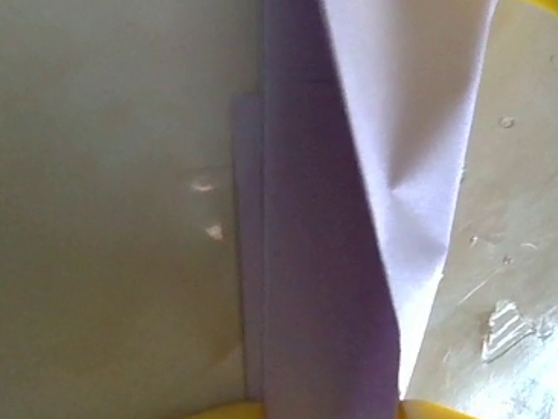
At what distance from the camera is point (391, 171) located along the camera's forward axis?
0.304 feet

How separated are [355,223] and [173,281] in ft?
0.090

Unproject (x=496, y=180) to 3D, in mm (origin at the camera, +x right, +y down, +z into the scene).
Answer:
(42, -6, 112)

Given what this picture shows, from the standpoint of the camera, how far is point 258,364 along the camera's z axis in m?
0.091

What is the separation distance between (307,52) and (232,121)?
0.53 inches

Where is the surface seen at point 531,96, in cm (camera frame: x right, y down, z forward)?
(4.9, -2.2, 11.3)

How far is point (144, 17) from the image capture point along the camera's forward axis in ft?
0.233

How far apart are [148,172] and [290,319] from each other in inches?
1.17

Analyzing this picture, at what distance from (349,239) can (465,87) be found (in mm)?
35

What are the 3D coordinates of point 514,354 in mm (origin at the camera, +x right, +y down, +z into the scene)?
(53, 32, 130)

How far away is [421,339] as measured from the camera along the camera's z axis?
111 millimetres

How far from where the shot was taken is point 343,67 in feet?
0.270

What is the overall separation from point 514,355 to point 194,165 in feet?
0.295

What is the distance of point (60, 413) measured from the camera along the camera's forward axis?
3.02 inches

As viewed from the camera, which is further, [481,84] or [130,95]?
[481,84]

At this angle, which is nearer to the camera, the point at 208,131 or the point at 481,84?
the point at 208,131

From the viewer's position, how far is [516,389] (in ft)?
0.438

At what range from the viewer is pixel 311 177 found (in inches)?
3.30

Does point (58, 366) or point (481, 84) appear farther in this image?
point (481, 84)

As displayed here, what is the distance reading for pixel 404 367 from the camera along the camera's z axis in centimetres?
10.9
